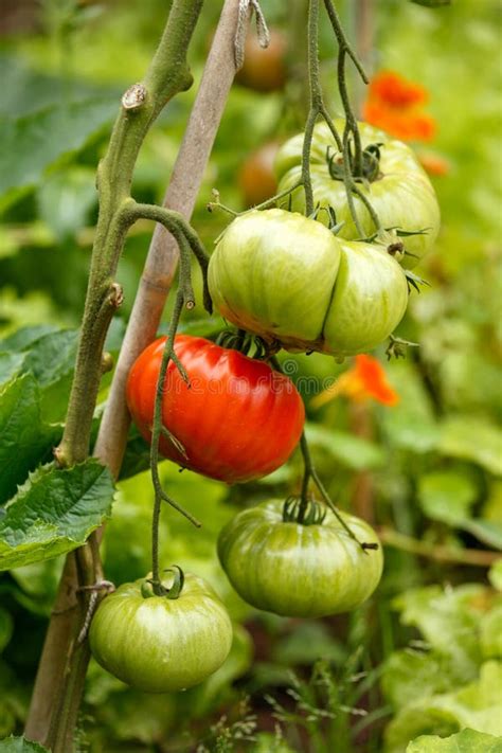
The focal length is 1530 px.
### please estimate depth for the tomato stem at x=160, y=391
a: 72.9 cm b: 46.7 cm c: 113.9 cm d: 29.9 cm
a

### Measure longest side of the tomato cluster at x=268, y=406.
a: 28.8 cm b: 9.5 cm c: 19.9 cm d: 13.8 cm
a

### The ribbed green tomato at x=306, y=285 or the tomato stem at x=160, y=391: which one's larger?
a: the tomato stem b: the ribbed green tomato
a

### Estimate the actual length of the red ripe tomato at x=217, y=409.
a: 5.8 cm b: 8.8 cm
b

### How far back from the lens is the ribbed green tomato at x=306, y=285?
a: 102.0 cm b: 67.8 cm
b

